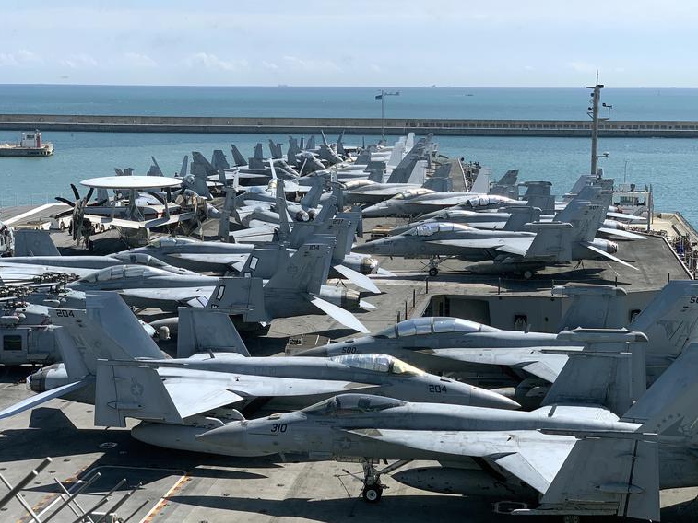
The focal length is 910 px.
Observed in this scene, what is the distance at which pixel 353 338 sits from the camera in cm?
3583

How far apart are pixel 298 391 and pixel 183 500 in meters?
4.84

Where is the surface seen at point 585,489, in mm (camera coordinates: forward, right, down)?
(19023, 4914, 4735)

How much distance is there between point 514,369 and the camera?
28.7m

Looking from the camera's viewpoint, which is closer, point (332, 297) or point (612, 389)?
point (612, 389)

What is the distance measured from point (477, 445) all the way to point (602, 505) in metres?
3.25

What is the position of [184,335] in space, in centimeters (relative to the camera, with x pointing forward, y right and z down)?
(2892, -523, 236)

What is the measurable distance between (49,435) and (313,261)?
12.8 m

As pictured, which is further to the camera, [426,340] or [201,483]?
[426,340]

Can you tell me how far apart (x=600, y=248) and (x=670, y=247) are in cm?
1054

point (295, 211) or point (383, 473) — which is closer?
point (383, 473)

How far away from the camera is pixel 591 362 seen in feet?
79.2

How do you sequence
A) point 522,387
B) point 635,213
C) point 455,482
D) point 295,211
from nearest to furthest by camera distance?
point 455,482 → point 522,387 → point 295,211 → point 635,213

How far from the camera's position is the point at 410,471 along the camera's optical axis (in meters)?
21.8

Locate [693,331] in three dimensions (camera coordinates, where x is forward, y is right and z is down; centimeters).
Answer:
(2839, 1064, 215)

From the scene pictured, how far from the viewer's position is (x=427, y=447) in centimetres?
2155

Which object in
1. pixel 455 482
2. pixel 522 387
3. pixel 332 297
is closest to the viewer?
pixel 455 482

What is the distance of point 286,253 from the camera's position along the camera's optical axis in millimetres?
38013

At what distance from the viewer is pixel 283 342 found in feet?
119

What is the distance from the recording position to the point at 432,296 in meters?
43.2

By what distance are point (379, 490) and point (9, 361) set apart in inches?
645

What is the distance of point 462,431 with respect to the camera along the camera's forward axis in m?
22.3

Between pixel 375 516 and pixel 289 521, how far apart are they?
2.05 meters
